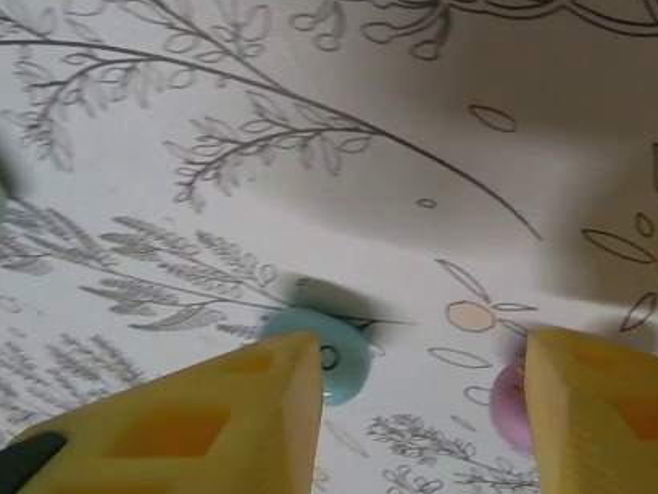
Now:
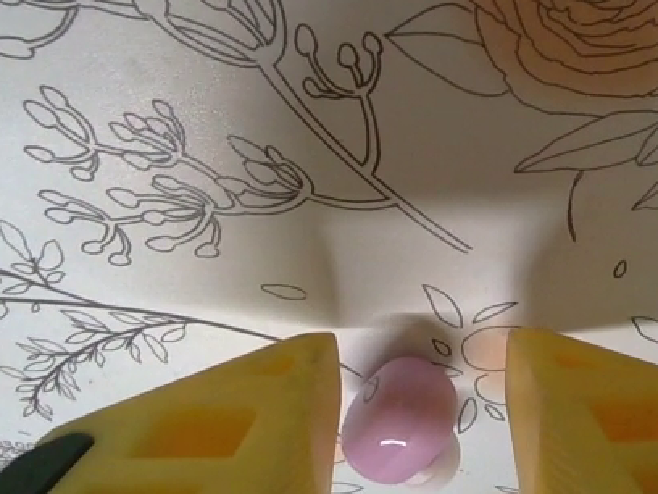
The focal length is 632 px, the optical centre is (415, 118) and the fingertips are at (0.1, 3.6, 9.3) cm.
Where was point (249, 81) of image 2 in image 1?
out of view
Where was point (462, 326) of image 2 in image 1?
out of view
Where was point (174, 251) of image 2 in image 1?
[390, 43]
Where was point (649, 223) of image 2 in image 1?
out of view
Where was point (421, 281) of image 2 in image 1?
[655, 139]
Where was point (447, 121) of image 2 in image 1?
out of view
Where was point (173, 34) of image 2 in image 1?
out of view
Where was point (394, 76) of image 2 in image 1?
out of view
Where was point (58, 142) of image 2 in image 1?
out of view
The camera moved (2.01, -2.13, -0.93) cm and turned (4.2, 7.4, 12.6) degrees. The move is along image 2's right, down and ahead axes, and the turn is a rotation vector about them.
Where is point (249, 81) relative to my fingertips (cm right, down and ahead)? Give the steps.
In image 1: out of view, so can't triangulate
Depth ~ 7.8 cm
Right of the camera = (x - centre x) * depth / focal length = (249 - 415) * 7.8 / 632 = -2.0 cm
Down from the camera = (y - centre y) * depth / focal length = (81 - 118) * 7.8 / 632 = -0.5 cm
Offset = (right, down, depth) - fingertips = (-2.0, -0.5, 7.8) - (0.1, 3.6, 9.3) = (-2.1, -4.1, -1.5) cm
Between the fingers? no
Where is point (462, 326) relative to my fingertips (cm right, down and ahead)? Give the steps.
In image 1: out of view, so can't triangulate
Depth ~ 9.8 cm
Right of the camera = (x - centre x) * depth / focal length = (462 - 415) * 9.8 / 632 = 0.7 cm
Down from the camera = (y - centre y) * depth / focal length = (326 - 118) * 9.8 / 632 = 3.2 cm
Offset = (right, down, depth) - fingertips = (0.7, 3.2, 9.8) - (0.1, 3.6, 9.3) = (0.6, -0.4, 0.5) cm
Between the fingers? maybe
